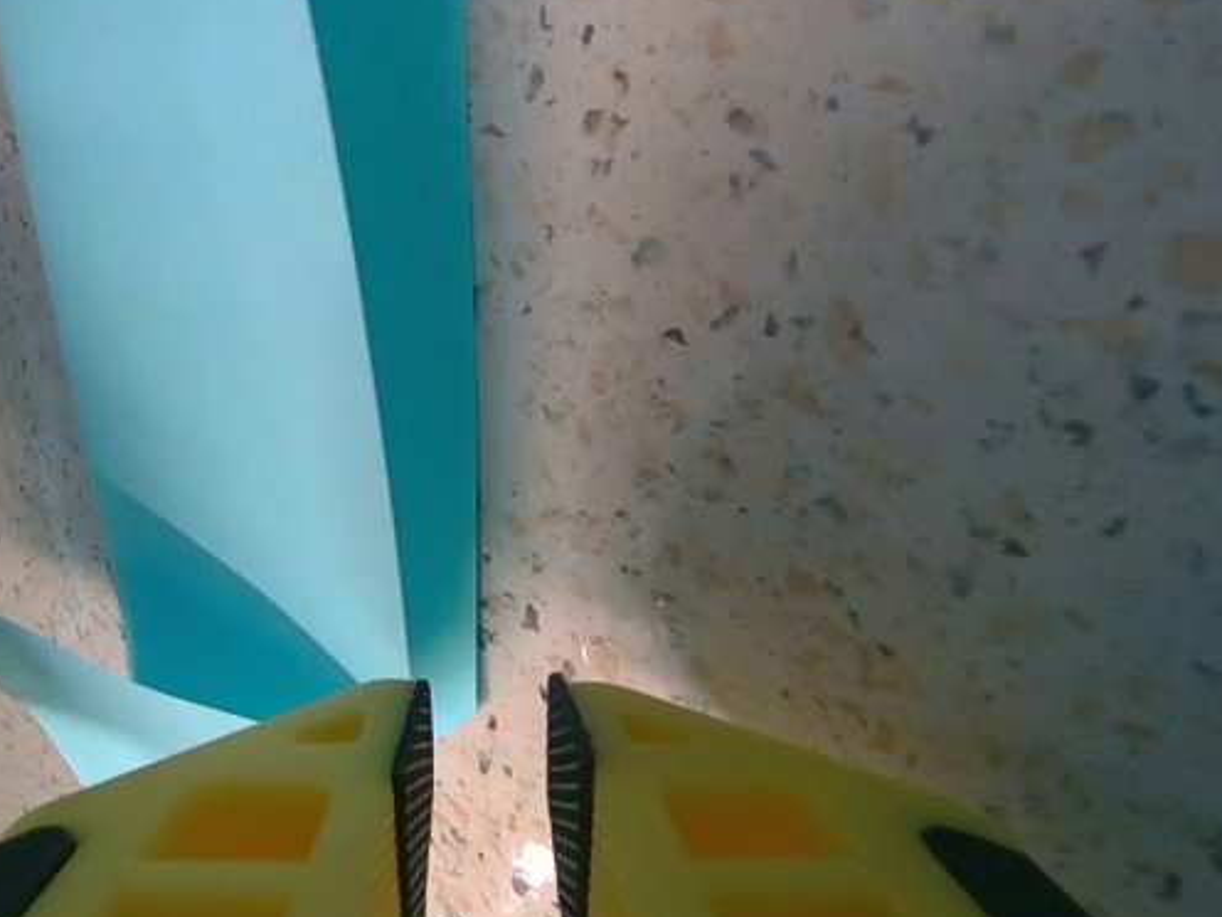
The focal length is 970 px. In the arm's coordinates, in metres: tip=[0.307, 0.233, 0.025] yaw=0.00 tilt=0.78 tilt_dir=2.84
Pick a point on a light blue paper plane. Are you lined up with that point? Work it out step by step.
Light blue paper plane: at (245, 156)
Going straight down, the gripper lands at: (601, 655)
Gap right in the image ≈ -0.054 m
Gap up in the image ≈ 0.053 m
Image right, in the arm's axes = (cos(yaw), sin(yaw)) = (cos(0.00), sin(0.00)) = (1.000, 0.000)
Image up, in the arm's axes = (-sin(yaw), cos(yaw)) = (0.000, 1.000)
Move = gap right × image right + gap up × image up = -0.054 × (1.000, 0.000) + 0.053 × (0.000, 1.000) = (-0.054, 0.053) m
New position = tip + move = (0.307, 0.233) + (-0.054, 0.053) = (0.253, 0.286) m
Distance to move = √((-0.054)² + 0.053²) = 0.076 m
Lined up (within 0.02 m)? 0.076 ≥ 0.02, so no
